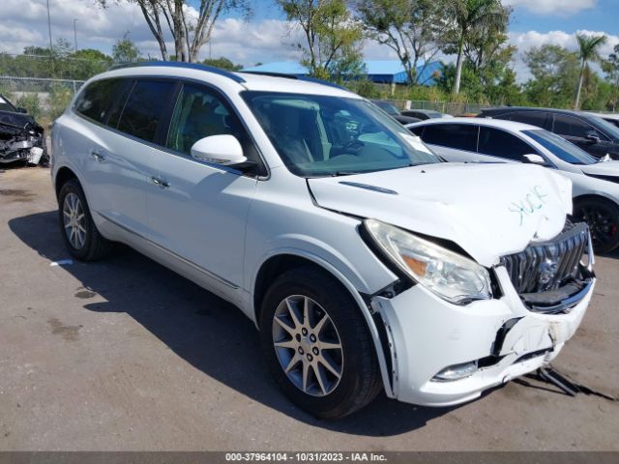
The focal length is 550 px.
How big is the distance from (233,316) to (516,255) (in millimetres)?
2388

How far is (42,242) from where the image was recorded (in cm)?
609

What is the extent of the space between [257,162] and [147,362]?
1.50 meters

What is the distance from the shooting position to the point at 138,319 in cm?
419

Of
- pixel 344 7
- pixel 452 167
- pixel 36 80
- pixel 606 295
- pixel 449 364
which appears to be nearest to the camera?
pixel 449 364

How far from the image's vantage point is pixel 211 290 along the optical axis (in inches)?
148

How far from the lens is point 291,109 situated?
3.70 metres

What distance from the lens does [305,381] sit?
3031 mm

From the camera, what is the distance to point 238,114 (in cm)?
348

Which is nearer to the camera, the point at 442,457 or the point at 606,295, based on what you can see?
the point at 442,457

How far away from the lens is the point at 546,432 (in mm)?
3006

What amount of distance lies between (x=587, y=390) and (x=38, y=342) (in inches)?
144

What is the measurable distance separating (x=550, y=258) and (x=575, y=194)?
455 cm

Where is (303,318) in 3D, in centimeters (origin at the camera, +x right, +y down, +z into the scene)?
(-3, 47, 298)

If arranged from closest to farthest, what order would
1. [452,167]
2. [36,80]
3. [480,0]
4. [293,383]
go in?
[293,383], [452,167], [36,80], [480,0]

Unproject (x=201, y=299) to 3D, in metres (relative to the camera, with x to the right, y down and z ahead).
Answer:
(-0.92, 0.57, 4.65)

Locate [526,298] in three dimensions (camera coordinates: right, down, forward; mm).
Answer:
(1092, 333, 2742)

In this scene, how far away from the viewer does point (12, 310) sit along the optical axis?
4.26 m

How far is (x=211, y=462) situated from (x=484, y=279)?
159cm

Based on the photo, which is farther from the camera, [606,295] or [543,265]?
[606,295]

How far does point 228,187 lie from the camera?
134 inches

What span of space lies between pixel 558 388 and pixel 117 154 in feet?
12.0
